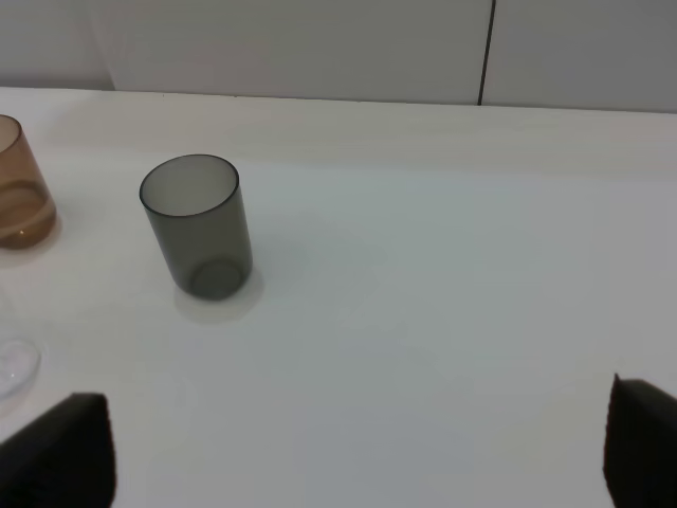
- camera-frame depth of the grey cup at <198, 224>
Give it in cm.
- ~42.3 centimetres
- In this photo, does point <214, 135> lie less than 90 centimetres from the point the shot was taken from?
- yes
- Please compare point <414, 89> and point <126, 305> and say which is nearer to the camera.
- point <126, 305>
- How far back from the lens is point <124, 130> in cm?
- ~66.6 centimetres
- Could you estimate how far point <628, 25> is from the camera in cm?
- ~57.4 centimetres
